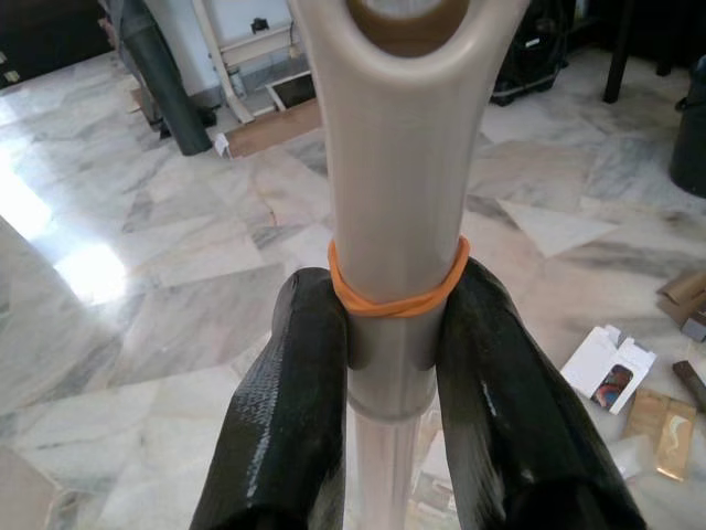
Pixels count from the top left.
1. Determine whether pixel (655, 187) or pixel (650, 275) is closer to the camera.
pixel (650, 275)
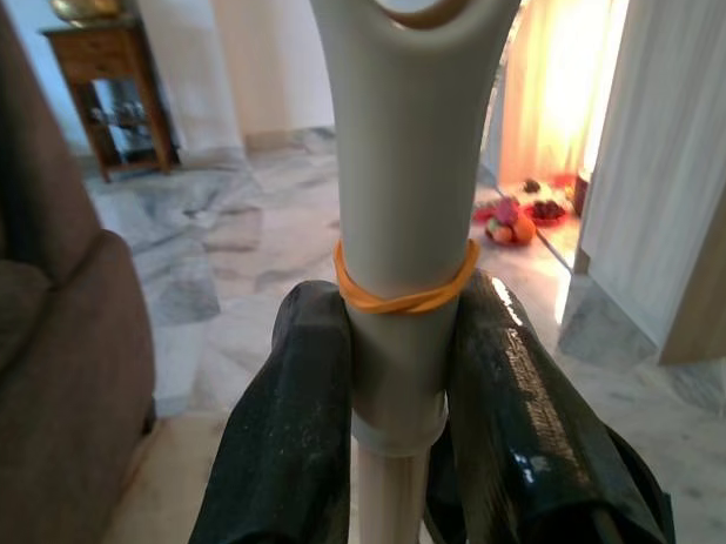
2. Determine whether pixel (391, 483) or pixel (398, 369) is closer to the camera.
pixel (398, 369)
